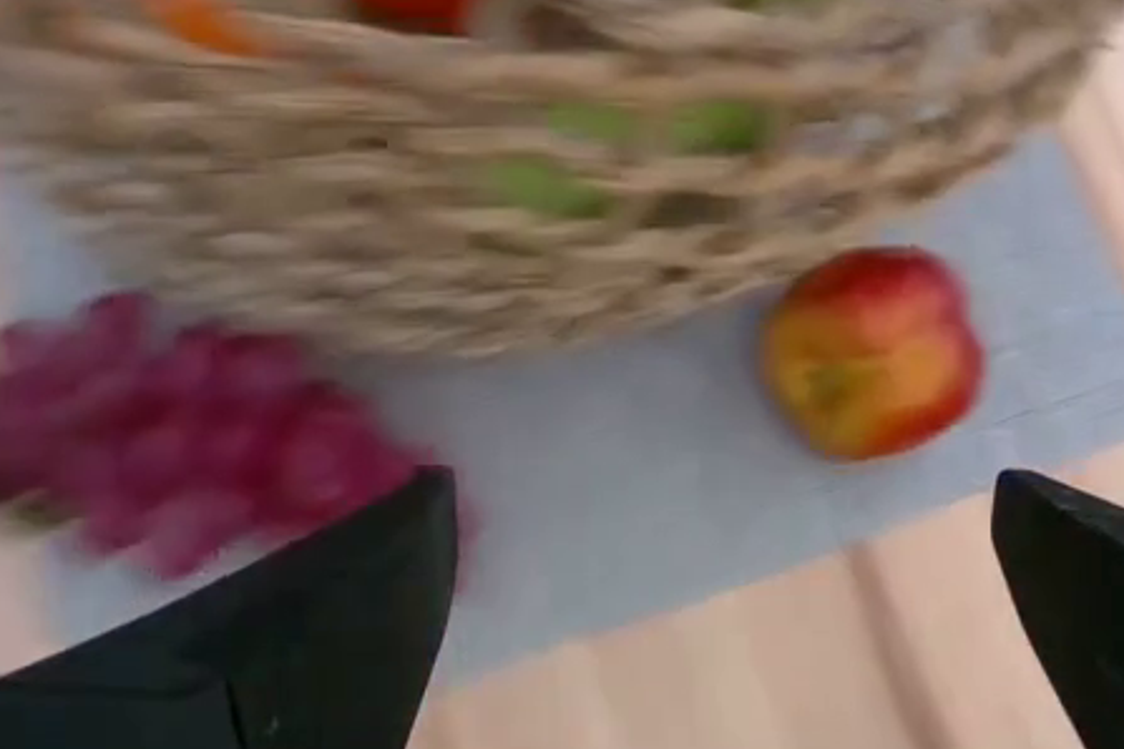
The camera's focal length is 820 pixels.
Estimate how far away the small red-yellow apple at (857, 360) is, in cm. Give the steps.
True size ≈ 6.1 cm
Endpoints: (778, 401), (967, 306)
Apparent size = sqrt((967 - 778)^2 + (401 - 306)^2) = 212 px
Depth = focal length * true size / apparent size = 820 * 6.1 / 212 = 23.6 cm
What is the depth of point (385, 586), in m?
0.082
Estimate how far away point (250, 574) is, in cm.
7.5
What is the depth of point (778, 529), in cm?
25.9
